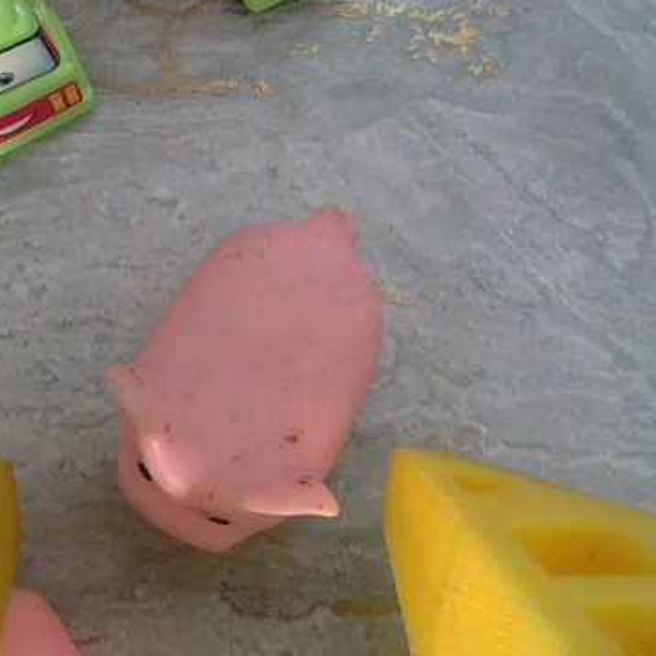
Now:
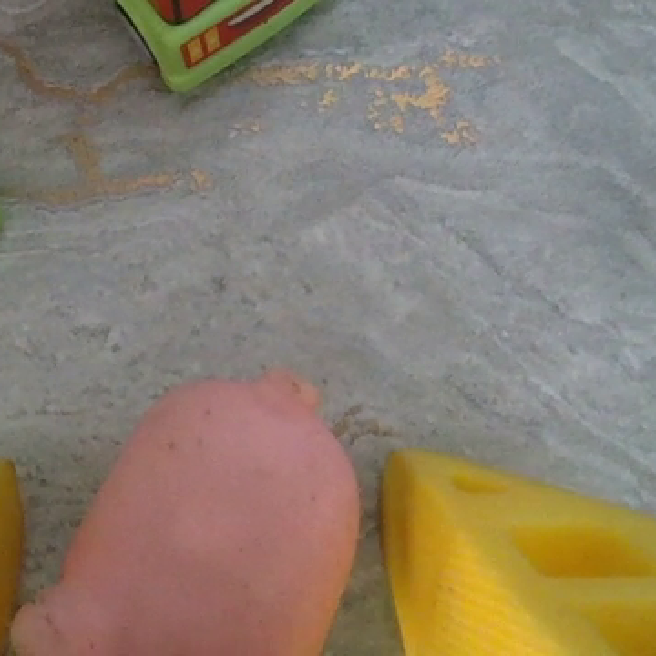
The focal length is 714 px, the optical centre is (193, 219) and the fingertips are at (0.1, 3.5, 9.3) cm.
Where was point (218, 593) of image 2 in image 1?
[269, 366]
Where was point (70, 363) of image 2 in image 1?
[141, 226]
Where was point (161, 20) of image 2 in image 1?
out of view
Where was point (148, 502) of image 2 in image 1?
[217, 296]
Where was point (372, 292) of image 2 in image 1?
[401, 188]
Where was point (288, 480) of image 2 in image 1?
[333, 285]
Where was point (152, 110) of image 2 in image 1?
[228, 28]
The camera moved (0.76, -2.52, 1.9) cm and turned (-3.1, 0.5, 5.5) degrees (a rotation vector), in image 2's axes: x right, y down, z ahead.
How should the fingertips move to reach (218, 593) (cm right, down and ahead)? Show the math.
In image 1: (269, 366)
Lens distortion: small
Without the rotation = (269, 366) rotated by (3.1, -0.5, -5.5) degrees = (274, 319)
Disparity in y = 319 − 593 = -274 px
Pixels from centre = 319 − 219 = 100 px
Depth = (focal length × move down − pixels from centre × move ahead) / disparity = (714 × (-2.52) − 100 × 1.9) / (-274) = (-1799.28 − 190) / (-274) = -1989.28 / (-274) = 7.3 cm
Right of the camera = (x − centre x) × depth / focal length = (218 − 193) × 7.3 / 714 = 0.3 cm
Down from the camera = (y − centre y) × depth / focal length = (593 − 219) × 7.3 / 714 = 3.8 cm
Offset = (right, down, depth) − fingertips = (0.3, 3.8, 7.3) − (0.1, 3.5, 9.3) = (0.2, 0.3, -2.0) cm
If I closed now, would that point be between the fingertips? yes
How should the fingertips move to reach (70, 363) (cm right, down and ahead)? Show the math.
In image 1: (141, 226)
Lens distortion: small
Without the rotation = (141, 226) rotated by (3.1, -0.5, -5.5) degrees = (134, 193)
Disparity in y = 193 − 363 = -170 px
Pixels from centre = 193 − 219 = -26 px
Depth = (focal length × move down − pixels from centre × move ahead) / disparity = (714 × (-2.52) − (-26) × 1.9) / (-170) = (-1799.28 − (-49.4)) / (-170) = -1749.88 / (-170) = 10.3 cm
Right of the camera = (x − centre x) × depth / focal length = (70 − 193) × 10.3 / 714 = -1.8 cm
Down from the camera = (y − centre y) × depth / focal length = (363 − 219) × 10.3 / 714 = 2.1 cm
Offset = (right, down, depth) − fingertips = (-1.8, 2.1, 10.3) − (0.1, 3.5, 9.3) = (-1.9, -1.4, 1.0) cm
If I closed now, would that point be between the fingertips? no
